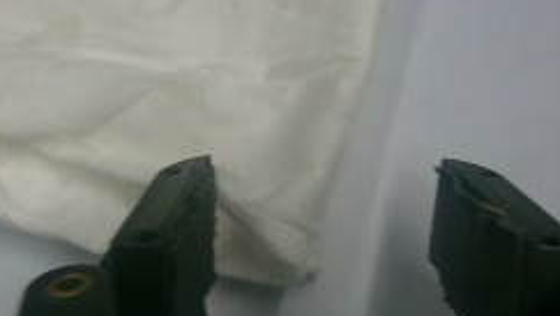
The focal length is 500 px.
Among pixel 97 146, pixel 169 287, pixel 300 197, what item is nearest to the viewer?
pixel 169 287

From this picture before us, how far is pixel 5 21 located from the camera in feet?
0.455

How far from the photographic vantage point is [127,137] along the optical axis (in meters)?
0.120

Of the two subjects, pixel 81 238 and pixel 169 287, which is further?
pixel 81 238

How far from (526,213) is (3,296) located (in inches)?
4.48

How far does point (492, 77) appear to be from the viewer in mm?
136

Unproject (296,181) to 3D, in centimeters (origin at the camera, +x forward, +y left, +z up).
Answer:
(10.2, -0.3, -0.5)

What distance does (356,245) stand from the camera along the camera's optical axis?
115 mm

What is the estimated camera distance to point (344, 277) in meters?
0.112

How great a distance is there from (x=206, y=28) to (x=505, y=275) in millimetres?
96

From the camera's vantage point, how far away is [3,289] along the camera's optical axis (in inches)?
4.63

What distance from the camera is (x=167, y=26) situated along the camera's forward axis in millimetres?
134

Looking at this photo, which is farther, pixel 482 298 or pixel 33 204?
pixel 33 204

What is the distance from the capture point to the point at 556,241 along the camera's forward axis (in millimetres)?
69

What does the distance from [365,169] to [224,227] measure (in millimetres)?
45

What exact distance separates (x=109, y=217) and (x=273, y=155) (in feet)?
0.132

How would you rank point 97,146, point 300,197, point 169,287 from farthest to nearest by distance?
point 97,146 → point 300,197 → point 169,287

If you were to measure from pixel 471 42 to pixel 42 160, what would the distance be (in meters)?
0.118

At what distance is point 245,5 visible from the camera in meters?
0.135

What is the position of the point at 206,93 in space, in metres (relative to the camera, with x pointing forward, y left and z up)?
(0.125, 0.018, 0.016)

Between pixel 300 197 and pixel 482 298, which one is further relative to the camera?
pixel 300 197

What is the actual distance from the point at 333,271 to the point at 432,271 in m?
0.022

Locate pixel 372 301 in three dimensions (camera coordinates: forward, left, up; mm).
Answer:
(109, -20, -32)
